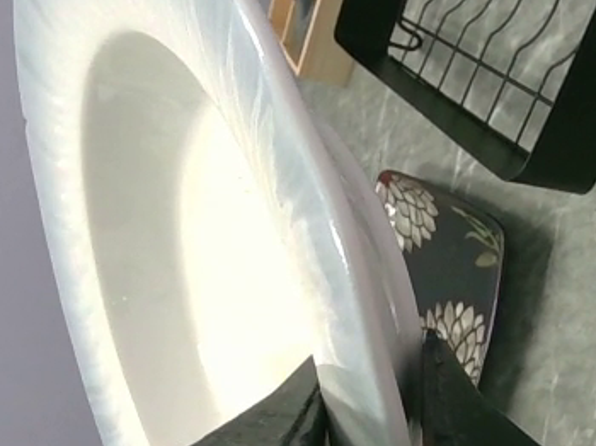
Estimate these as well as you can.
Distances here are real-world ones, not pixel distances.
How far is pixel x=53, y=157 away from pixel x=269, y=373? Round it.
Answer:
0.10 m
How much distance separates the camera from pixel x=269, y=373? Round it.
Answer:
0.20 m
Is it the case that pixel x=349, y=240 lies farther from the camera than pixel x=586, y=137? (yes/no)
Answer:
no
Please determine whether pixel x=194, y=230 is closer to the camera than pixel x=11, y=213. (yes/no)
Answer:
yes
